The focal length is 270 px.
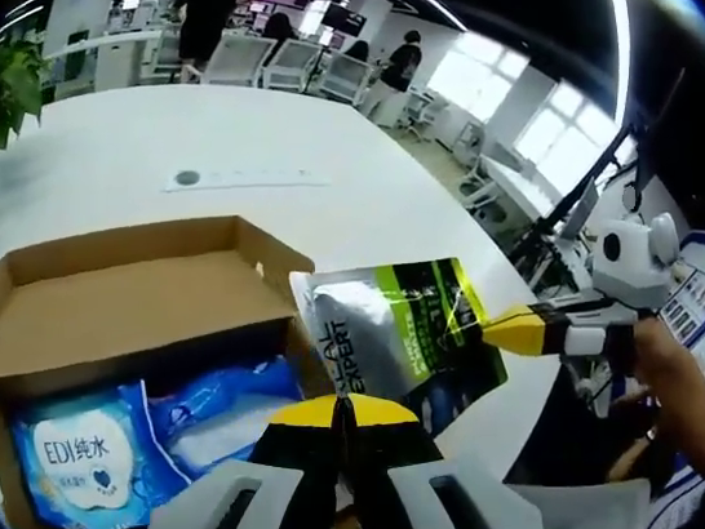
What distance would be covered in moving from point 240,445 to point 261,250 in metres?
0.164

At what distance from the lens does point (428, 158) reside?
12.288 ft

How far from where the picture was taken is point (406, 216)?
0.543 meters

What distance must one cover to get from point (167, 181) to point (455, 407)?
1.478ft

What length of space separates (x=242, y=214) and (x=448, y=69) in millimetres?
5853

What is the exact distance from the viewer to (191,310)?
0.168m

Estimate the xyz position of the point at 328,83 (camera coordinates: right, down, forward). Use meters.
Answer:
(-0.256, -2.062, 2.598)

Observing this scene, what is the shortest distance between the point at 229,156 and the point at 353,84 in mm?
2818

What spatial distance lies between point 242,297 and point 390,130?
4374 mm

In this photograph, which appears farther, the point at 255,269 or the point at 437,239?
the point at 437,239

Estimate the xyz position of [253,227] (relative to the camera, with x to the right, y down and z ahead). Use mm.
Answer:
(-96, -36, 252)

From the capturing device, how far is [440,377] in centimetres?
16.7

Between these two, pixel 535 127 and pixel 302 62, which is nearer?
pixel 302 62

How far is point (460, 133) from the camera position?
170.97 inches

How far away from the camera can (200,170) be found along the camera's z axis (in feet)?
1.228

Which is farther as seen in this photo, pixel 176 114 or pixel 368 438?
pixel 176 114

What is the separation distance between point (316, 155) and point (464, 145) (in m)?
4.745

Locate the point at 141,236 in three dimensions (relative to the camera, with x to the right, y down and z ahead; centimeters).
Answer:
(-21.2, -3.0, 21.4)

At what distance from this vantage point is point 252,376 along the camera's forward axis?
7.03 inches

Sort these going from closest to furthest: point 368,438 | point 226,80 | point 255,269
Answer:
point 368,438 → point 255,269 → point 226,80

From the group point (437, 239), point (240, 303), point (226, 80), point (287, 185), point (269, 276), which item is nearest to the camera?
point (240, 303)

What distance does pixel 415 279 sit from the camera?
7.27 inches

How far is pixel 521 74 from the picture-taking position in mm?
3327
